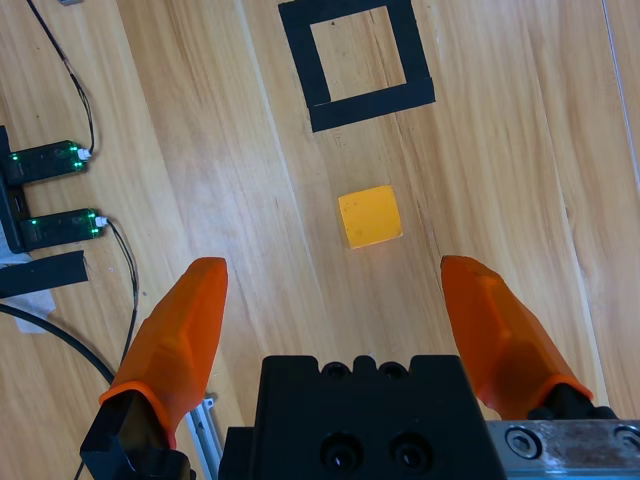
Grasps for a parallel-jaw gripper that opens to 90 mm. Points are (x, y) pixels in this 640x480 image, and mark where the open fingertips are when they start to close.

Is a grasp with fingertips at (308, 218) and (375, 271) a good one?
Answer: No

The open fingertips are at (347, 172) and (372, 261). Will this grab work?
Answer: Yes

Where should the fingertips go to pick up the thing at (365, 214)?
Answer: [[325, 226], [401, 206]]

